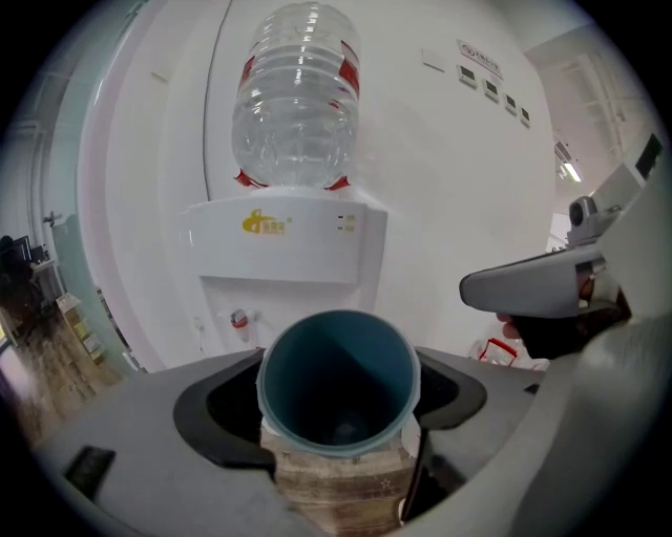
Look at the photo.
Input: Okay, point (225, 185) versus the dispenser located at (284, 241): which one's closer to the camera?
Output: The dispenser located at (284, 241).
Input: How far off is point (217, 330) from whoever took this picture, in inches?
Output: Around 9.7 inches.
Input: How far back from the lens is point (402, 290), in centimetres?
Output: Around 54.5 centimetres.
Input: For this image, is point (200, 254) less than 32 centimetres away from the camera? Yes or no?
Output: Yes.
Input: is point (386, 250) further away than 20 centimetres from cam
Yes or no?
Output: Yes.
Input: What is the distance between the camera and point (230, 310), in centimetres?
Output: Around 24.0 centimetres.
